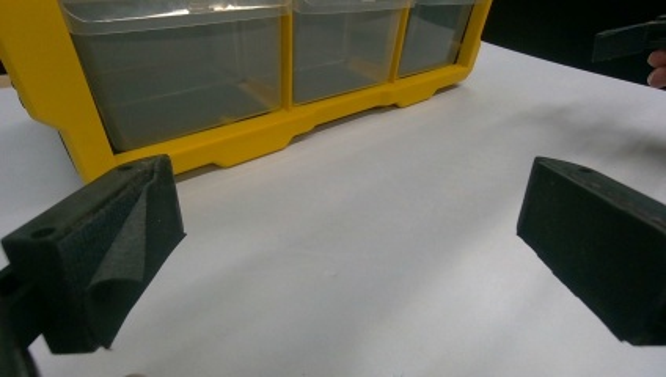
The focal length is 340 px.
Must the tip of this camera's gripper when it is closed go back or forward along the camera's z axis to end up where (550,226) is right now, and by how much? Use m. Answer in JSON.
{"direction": "back", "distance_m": 0.026}

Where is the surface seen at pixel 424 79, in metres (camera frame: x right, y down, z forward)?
(0.093, -0.111, 0.345)

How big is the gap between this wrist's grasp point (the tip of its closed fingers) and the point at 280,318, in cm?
8.0

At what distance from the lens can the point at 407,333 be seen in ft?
0.491

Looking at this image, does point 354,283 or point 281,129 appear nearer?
point 354,283

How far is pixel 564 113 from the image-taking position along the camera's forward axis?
372 mm

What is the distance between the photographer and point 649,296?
6.1 cm

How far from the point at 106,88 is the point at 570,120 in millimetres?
411

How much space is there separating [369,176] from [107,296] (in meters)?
0.196

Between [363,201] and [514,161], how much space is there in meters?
0.147

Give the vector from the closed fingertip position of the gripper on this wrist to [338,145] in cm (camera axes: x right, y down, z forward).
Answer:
(0.0, -3.0, 16.8)

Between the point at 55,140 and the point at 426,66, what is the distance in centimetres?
32.9

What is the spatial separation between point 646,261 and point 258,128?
0.213 metres

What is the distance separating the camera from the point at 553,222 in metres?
0.081

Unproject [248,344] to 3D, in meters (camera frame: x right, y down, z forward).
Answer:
(-0.035, 0.064, 0.139)

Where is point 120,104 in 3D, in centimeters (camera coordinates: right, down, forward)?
(-11.2, -4.4, 17.8)

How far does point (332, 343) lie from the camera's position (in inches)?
5.64

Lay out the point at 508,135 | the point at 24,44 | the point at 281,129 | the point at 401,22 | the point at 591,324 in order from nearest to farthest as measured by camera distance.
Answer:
the point at 24,44 → the point at 591,324 → the point at 281,129 → the point at 401,22 → the point at 508,135

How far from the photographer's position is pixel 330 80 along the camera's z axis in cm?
27.3

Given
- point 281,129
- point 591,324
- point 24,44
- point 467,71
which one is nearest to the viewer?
point 24,44

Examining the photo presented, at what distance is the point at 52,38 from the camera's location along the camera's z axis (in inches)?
5.51

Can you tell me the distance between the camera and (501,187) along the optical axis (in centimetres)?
24.7

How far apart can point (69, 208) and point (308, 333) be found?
0.359ft

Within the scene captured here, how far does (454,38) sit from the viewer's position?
0.362m

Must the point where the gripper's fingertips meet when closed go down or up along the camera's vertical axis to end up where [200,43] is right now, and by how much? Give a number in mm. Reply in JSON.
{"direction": "up", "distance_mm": 76}

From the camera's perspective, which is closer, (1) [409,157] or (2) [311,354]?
(2) [311,354]

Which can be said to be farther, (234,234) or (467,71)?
(467,71)
